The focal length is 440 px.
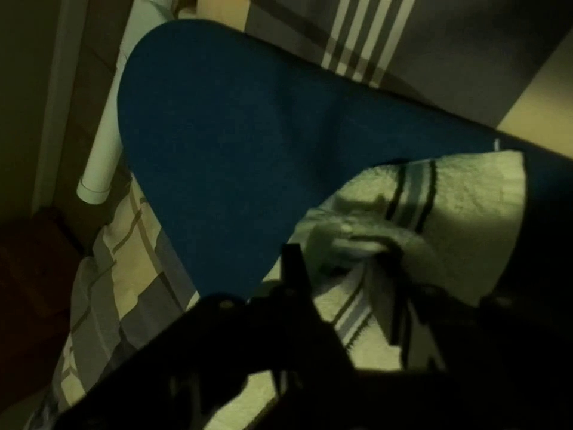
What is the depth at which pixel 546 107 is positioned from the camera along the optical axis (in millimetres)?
182

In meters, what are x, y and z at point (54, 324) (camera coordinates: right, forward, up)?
(-0.874, 1.591, -0.414)

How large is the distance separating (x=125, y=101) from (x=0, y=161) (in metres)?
1.592

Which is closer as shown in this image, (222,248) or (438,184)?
(438,184)

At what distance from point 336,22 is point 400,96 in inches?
2.03

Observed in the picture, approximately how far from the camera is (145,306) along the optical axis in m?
0.407

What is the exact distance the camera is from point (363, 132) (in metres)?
0.222

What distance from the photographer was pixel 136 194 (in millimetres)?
454

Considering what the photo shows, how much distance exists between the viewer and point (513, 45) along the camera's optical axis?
0.183 meters

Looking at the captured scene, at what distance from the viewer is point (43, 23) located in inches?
55.51

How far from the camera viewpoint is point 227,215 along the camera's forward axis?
29.3 cm

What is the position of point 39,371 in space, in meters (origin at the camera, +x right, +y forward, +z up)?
(-0.950, 1.615, -0.600)

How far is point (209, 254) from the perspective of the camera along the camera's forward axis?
31.3cm

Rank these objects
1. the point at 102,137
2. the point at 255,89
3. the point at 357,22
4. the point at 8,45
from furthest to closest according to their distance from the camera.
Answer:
1. the point at 8,45
2. the point at 102,137
3. the point at 255,89
4. the point at 357,22

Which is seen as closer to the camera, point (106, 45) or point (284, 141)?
point (284, 141)

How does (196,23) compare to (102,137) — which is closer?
(196,23)

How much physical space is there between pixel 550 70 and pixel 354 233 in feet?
0.330

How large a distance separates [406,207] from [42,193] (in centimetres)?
200.8

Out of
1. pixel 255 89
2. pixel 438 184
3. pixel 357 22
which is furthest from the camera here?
pixel 255 89

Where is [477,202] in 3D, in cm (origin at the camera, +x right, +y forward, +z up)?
(7.2, 17.3, 0.5)

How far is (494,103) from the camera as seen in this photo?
0.192 m

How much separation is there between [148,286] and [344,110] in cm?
26.8

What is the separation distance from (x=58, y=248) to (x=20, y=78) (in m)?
0.722
